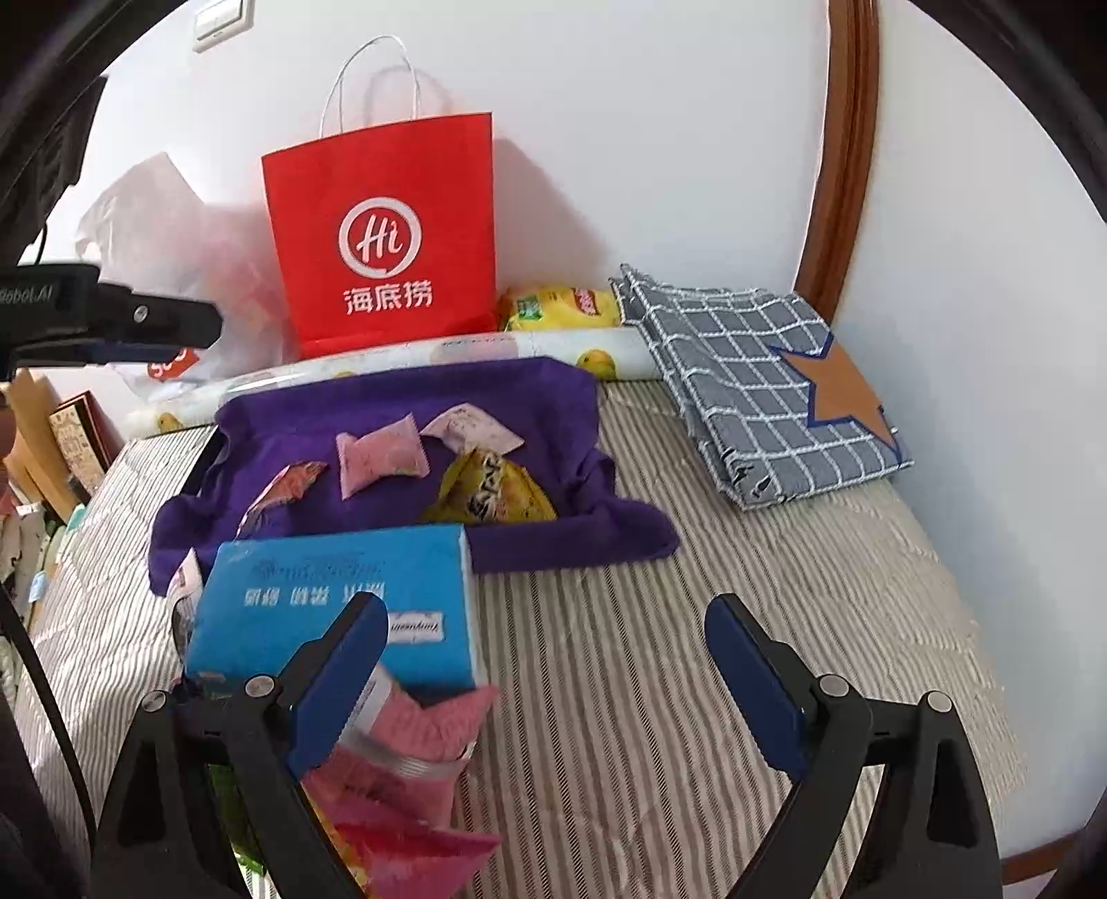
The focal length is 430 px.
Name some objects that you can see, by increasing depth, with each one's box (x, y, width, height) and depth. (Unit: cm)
pink snack bag: [305, 666, 194, 161], 12.0 cm
blue box: [185, 525, 301, 172], 17.0 cm
yellow snack packet: [421, 449, 136, 75], 24.8 cm
red snack wrapper: [236, 461, 91, 78], 28.2 cm
pink packet: [336, 414, 94, 85], 31.2 cm
pink packet: [421, 403, 103, 53], 33.3 cm
red paper bag: [262, 113, 235, 245], 33.6 cm
folded gray plaid cloth: [612, 266, 301, 242], 35.5 cm
purple cloth: [149, 358, 530, 237], 35.6 cm
white patterned roll: [123, 327, 537, 112], 41.2 cm
yellow snack packet: [500, 286, 121, 45], 45.9 cm

